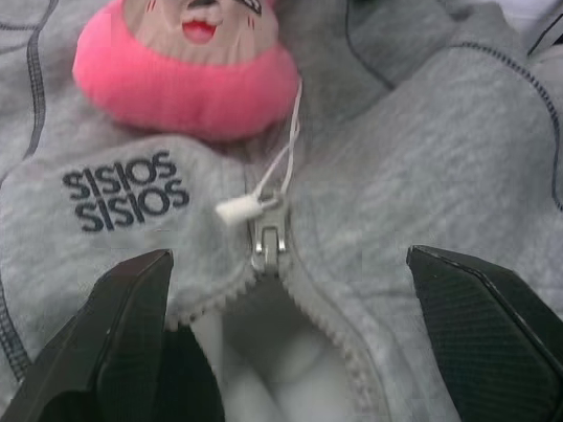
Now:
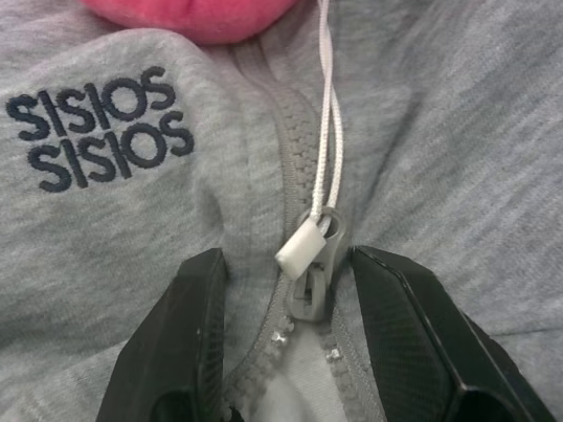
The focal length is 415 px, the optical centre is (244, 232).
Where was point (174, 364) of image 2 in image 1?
on the gripper
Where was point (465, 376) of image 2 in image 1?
on the gripper
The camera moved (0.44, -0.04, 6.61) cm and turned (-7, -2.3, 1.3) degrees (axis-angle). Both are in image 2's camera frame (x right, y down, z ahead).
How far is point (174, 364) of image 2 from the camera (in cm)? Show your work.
Match in image 1: it moves with the camera, so can't triangulate
Depth ≈ 6.6 cm
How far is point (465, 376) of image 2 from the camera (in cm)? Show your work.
Match in image 1: it moves with the camera, so can't triangulate
Depth ≈ 6.0 cm
